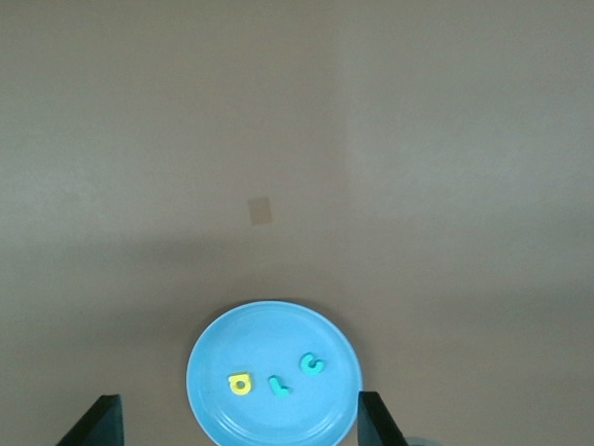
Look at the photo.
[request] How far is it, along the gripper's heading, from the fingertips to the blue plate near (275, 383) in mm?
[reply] ~291 mm
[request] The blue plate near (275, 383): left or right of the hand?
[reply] right
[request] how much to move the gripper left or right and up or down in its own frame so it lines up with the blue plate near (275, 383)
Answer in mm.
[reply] right 19 mm, down 117 mm
